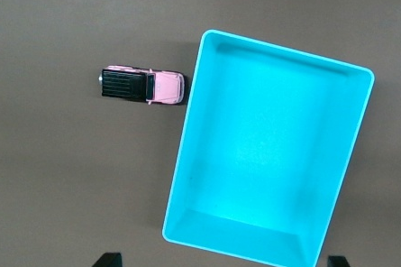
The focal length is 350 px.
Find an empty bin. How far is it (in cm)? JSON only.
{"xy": [289, 53], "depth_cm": 49.8}
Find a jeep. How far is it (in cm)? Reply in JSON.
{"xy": [143, 86], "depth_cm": 53.9}
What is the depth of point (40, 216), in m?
0.64
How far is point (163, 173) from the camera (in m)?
0.62
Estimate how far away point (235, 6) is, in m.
0.55
